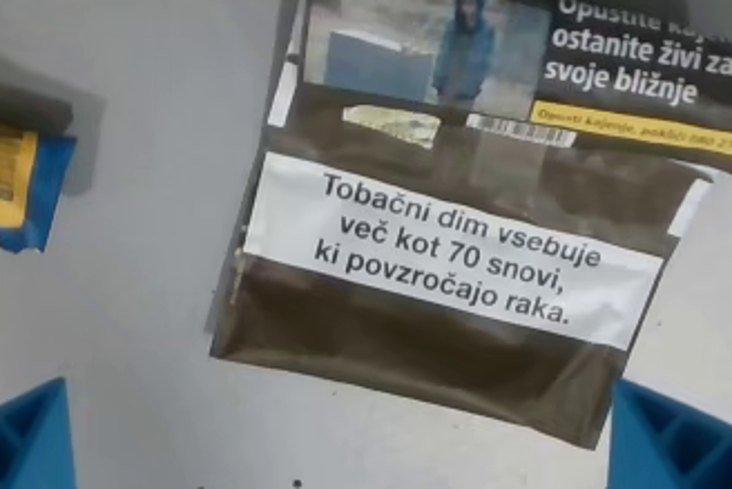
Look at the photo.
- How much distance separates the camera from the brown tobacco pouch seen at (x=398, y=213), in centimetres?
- Somewhere near 45.1 centimeters.
